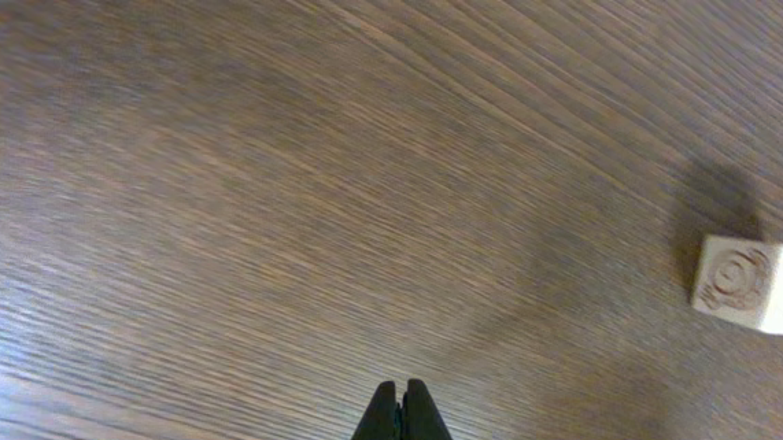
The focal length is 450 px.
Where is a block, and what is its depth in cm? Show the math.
Location: (768, 287)
Endpoints: (762, 331), (773, 244)
Size in the image = √((773 − 762)² + (331 − 244)²) = 88 px
Physical size ≈ 3.0 cm
Depth = focal length × physical size / size in the image = 450 × 3.0 / 88 = 15.3 cm
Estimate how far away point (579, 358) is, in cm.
17.4
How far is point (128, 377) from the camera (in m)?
0.145
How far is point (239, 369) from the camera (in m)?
0.151
